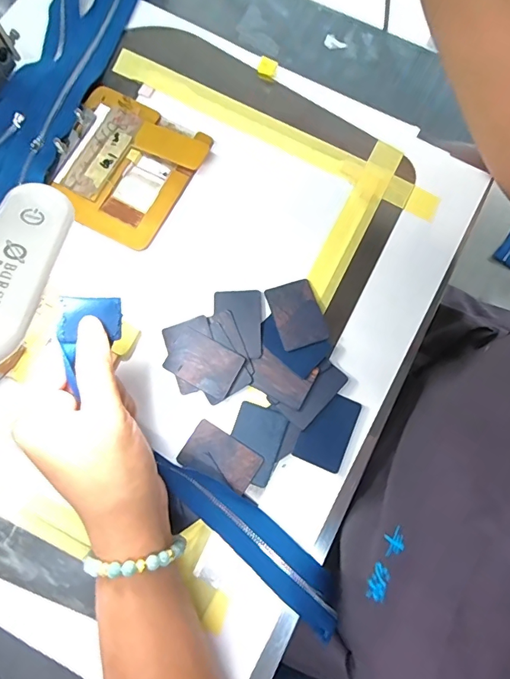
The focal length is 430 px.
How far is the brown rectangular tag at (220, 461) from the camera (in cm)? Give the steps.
Endpoints: (188, 439), (251, 480)
True size ≈ 5.2 cm
Apparent size = √((251 - 188)² + (480 - 439)²) = 75 px
Depth = focal length × true size / apparent size = 430 × 5.2 / 75 = 29.8 cm
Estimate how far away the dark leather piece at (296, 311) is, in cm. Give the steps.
Endpoints: (287, 283), (308, 346)
True size ≈ 4.9 cm
Apparent size = √((308 - 287)² + (346 - 283)²) = 66 px
Depth = focal length × true size / apparent size = 430 × 4.9 / 66 = 31.9 cm
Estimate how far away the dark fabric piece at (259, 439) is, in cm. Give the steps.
Endpoints: (274, 410), (252, 484)
True size ≈ 5.4 cm
Apparent size = √((274 - 252)² + (484 - 410)²) = 77 px
Depth = focal length × true size / apparent size = 430 × 5.4 / 77 = 30.2 cm
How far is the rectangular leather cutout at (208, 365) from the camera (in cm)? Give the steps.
Endpoints: (163, 330), (227, 395)
True size ≈ 6.5 cm
Apparent size = √((227 - 163)² + (395 - 330)²) = 91 px
Depth = focal length × true size / apparent size = 430 × 6.5 / 91 = 30.7 cm
